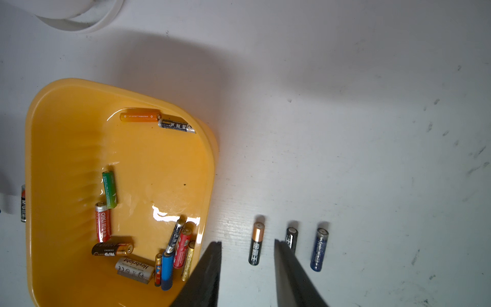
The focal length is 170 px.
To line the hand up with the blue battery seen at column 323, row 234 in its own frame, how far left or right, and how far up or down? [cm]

right by 9, down by 8

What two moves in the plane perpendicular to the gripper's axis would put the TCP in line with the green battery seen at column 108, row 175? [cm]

left by 17, down by 3

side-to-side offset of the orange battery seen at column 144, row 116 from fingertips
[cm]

left by 11

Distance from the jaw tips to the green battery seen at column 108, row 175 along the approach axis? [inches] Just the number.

4

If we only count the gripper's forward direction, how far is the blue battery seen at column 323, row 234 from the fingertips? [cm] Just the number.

8

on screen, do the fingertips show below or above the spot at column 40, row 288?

above

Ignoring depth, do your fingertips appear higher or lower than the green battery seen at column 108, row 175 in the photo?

lower

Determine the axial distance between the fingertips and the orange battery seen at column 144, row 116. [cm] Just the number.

12

